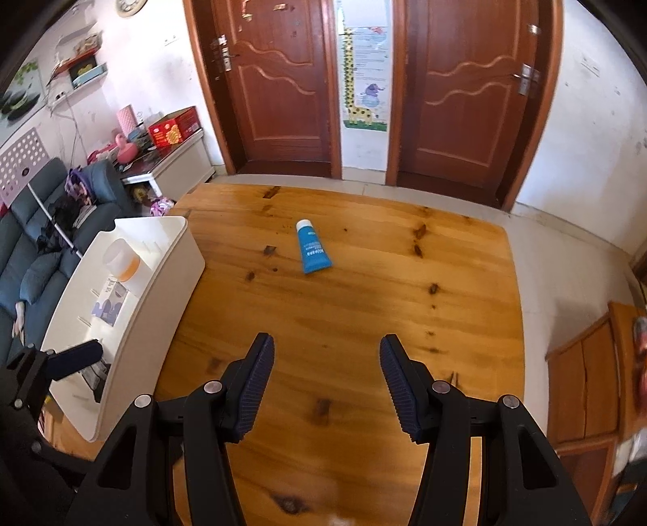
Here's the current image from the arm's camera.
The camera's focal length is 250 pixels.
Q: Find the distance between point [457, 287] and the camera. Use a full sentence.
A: The z-distance from the camera to point [457, 287] is 29.4 centimeters.
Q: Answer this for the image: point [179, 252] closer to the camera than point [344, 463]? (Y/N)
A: N.
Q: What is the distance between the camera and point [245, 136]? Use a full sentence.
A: The distance between the lens and point [245, 136] is 163.9 centimeters.
